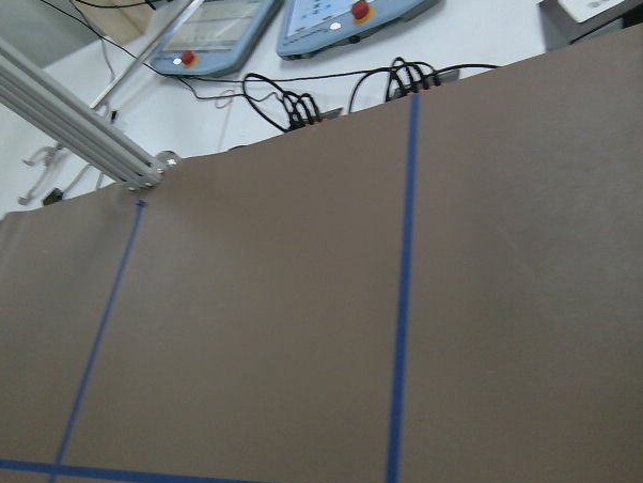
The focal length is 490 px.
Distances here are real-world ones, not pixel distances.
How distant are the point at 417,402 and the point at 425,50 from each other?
1.709ft

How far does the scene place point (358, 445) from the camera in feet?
1.303

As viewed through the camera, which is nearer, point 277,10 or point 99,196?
point 99,196

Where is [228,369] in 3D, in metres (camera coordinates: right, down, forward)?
(-0.093, 0.128, 0.495)

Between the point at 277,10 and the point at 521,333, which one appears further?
the point at 277,10

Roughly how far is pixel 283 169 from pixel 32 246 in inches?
18.98

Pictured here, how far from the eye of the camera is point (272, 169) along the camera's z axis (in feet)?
1.966

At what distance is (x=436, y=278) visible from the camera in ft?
1.408

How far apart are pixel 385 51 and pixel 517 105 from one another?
34.0cm

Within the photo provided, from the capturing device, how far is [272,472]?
1.384 ft

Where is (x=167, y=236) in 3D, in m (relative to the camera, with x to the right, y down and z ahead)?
(-0.200, -0.006, 0.640)

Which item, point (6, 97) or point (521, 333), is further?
point (6, 97)

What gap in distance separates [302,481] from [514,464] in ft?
0.552

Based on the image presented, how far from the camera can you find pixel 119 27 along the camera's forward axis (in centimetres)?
121.9

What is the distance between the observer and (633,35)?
441mm

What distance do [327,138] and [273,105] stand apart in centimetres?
29.6

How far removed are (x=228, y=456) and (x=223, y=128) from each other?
590 mm

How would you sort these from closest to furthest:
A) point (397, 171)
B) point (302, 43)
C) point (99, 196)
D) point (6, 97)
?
1. point (397, 171)
2. point (6, 97)
3. point (99, 196)
4. point (302, 43)

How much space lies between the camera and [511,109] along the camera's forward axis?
47.0cm

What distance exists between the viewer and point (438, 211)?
459 millimetres

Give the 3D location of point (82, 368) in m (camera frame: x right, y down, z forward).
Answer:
(-0.290, 0.154, 0.603)

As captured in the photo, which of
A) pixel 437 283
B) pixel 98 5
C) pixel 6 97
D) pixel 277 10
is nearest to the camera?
pixel 437 283

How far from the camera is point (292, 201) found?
0.558 m
